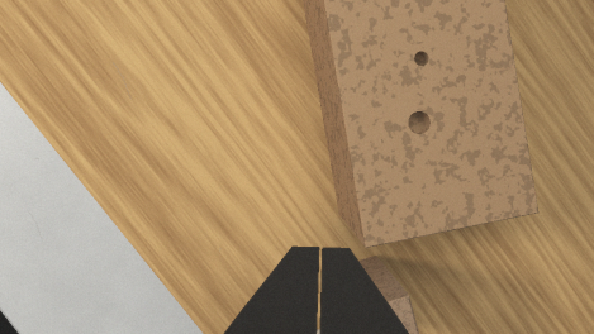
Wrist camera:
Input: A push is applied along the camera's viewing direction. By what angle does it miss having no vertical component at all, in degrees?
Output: ~83 degrees
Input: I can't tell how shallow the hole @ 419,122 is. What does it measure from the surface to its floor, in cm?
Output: ~0.6 cm
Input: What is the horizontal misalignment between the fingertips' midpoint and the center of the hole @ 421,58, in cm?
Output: ~7.9 cm
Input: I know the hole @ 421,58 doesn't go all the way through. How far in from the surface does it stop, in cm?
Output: ~0.6 cm
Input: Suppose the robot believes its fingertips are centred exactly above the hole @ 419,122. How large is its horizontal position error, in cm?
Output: ~5.9 cm
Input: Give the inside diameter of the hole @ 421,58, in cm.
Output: ~0.6 cm
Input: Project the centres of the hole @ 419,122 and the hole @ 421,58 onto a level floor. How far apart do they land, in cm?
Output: ~2.4 cm
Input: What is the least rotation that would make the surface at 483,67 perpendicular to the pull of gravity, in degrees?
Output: ~0 degrees
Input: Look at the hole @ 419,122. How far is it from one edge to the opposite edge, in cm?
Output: ~0.9 cm
